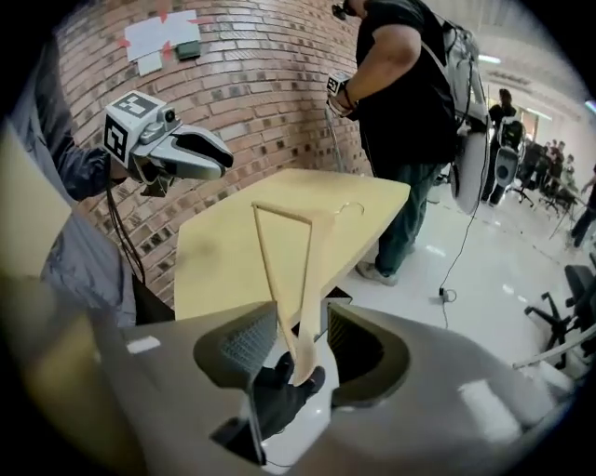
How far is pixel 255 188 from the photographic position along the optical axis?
0.60 metres

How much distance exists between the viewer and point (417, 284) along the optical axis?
75.3 centimetres

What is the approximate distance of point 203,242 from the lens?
34.5 centimetres

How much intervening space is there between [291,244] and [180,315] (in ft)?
0.78

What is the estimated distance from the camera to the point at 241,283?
0.21m

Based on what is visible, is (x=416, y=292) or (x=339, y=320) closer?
(x=339, y=320)

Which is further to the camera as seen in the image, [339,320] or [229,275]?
[229,275]

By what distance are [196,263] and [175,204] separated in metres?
0.39

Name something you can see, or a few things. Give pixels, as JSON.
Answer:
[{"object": "person", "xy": [409, 93]}]

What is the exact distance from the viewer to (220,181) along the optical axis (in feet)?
1.85

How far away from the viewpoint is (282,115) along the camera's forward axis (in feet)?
2.00

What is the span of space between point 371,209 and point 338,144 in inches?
37.29

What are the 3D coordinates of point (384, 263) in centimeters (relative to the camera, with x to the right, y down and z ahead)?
(52.0, 17.2, 77.8)

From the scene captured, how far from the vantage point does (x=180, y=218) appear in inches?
19.74

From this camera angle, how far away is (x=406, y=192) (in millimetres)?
319

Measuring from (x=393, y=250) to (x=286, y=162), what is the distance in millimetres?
777

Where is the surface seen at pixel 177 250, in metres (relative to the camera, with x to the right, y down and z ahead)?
(-0.356, 0.044, 0.339)

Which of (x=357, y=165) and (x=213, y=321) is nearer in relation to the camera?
(x=213, y=321)
